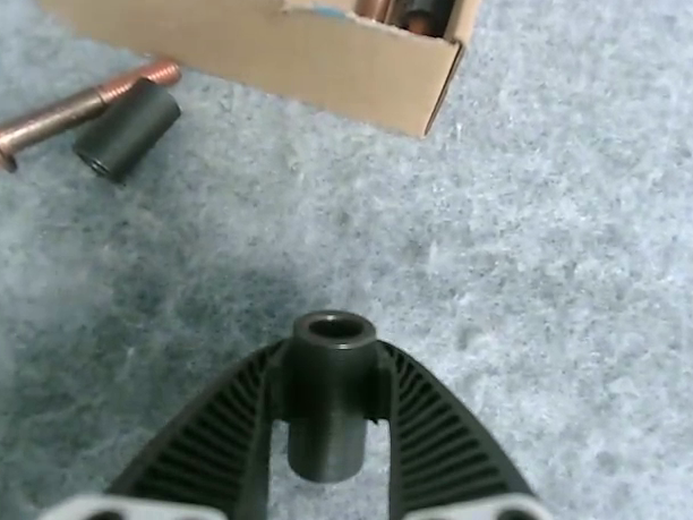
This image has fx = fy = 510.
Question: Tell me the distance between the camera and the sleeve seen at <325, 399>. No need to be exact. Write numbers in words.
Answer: Eleven centimetres.

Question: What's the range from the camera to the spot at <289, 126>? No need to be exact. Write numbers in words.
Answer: Nineteen centimetres.

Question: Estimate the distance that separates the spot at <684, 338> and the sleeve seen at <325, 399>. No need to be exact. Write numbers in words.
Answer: Fourteen centimetres.

